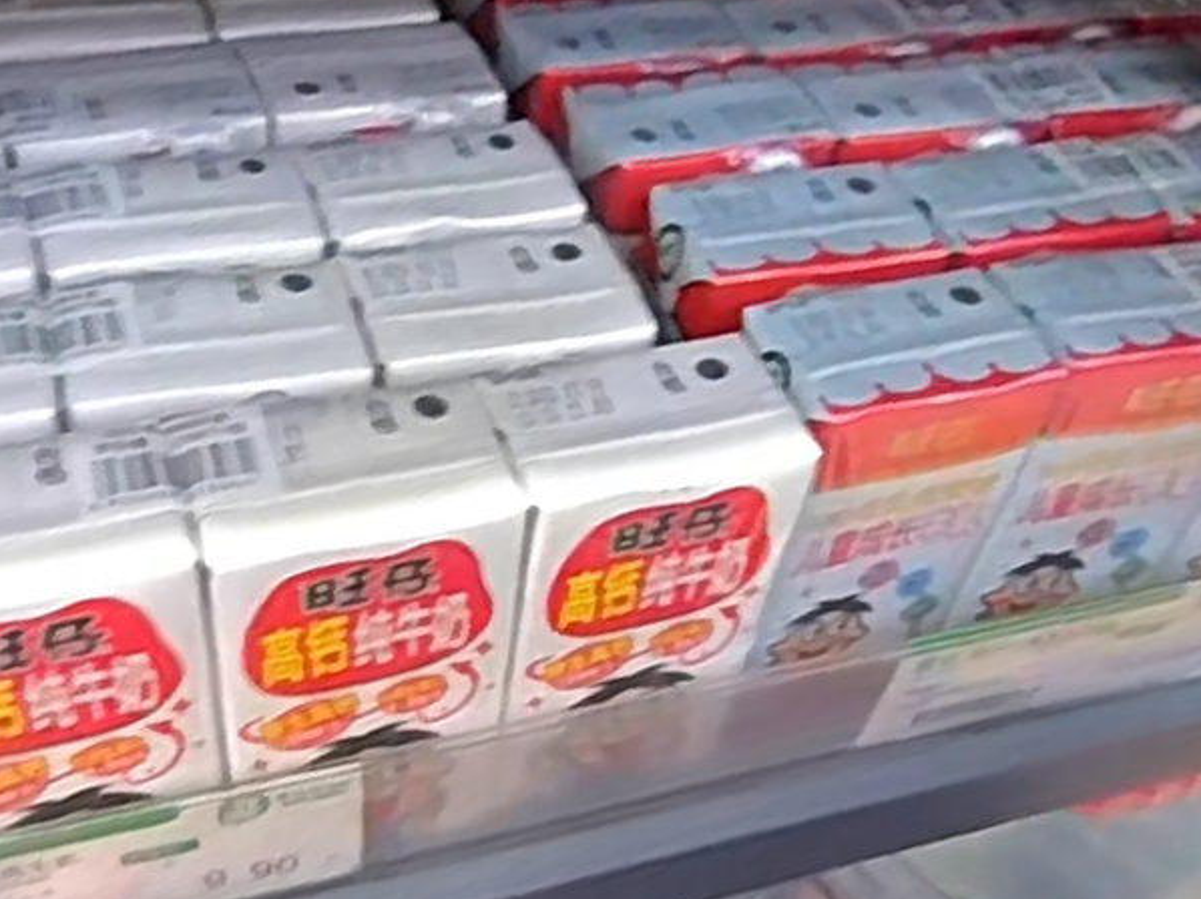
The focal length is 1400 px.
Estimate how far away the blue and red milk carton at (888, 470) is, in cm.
26.7
